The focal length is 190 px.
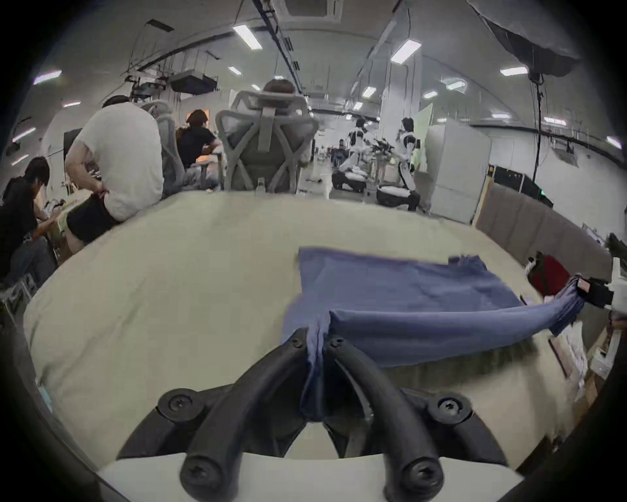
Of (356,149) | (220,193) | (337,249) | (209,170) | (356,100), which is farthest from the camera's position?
(356,100)

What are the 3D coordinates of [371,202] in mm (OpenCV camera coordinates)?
(974, -841, 3007)

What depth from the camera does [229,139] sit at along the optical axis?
77.6cm

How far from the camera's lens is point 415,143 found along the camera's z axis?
2.213 m

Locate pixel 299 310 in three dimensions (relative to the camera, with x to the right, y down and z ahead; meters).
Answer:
(-0.024, 0.097, 0.295)

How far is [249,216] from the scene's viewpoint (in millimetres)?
645

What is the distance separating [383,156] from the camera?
3176mm

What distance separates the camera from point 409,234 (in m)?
0.652

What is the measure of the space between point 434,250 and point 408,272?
244 millimetres

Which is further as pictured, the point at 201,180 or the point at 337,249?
the point at 201,180

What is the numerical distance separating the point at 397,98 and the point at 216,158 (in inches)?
225.44

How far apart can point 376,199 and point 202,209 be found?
3048mm

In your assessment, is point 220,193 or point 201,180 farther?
point 201,180

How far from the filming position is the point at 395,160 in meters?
2.651

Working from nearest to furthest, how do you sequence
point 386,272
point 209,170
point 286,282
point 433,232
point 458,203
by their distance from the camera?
point 286,282 < point 386,272 < point 433,232 < point 209,170 < point 458,203

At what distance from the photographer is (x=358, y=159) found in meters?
3.375

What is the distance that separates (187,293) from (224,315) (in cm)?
9.8

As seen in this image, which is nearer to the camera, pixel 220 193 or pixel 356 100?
pixel 220 193

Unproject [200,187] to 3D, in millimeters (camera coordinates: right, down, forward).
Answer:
(-947, -538, 1312)

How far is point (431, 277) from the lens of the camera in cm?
40.0

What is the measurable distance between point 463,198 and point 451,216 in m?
0.390

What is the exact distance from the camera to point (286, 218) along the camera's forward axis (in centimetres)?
65.7

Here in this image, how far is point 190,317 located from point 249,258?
0.655ft
